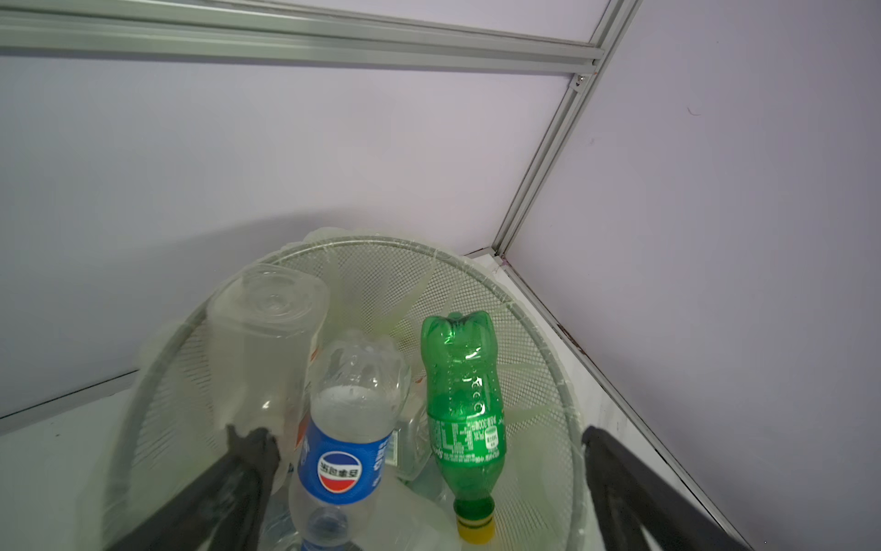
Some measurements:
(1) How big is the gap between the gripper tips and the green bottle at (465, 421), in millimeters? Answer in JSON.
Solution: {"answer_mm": 138}
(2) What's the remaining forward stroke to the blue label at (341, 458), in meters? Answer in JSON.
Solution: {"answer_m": 0.047}
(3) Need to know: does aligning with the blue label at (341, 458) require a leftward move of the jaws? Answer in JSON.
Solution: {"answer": true}
